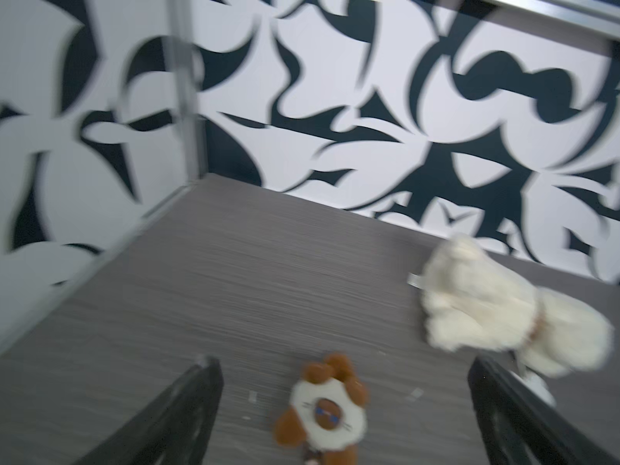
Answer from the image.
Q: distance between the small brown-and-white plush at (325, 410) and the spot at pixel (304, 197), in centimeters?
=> 43.0 cm
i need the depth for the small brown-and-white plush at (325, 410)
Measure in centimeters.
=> 24.8 cm
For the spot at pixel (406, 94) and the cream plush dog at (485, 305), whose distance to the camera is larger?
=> the spot at pixel (406, 94)
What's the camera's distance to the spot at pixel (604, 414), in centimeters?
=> 30.8 cm
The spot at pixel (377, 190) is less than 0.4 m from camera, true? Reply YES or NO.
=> NO
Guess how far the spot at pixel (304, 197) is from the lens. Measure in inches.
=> 23.9 in
